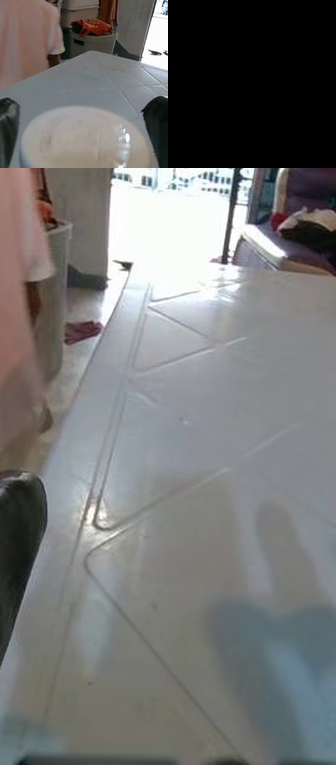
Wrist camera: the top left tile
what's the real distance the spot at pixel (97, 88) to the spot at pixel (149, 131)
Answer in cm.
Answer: 34.9
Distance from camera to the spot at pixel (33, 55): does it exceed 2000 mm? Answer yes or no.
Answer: No.
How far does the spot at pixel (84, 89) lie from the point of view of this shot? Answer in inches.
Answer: 16.9
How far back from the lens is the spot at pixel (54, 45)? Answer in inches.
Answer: 34.8
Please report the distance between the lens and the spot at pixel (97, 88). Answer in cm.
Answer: 44.2
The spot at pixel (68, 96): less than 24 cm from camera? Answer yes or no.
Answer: No.
